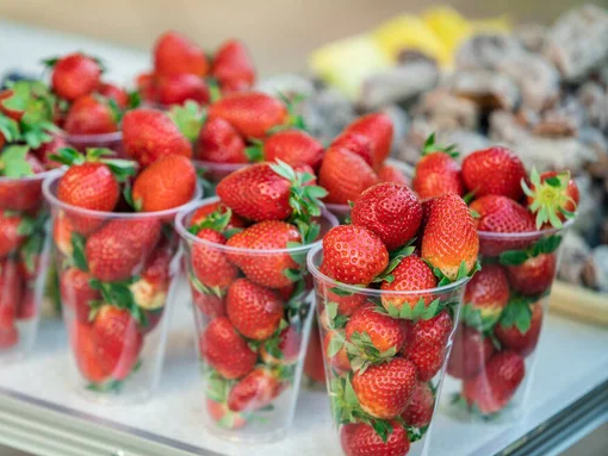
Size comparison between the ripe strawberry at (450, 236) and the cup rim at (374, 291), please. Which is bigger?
That would be the cup rim.
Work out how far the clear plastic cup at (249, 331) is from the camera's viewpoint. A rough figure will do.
Somewhere near 37 inches.
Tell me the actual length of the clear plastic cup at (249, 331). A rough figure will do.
6 inches.
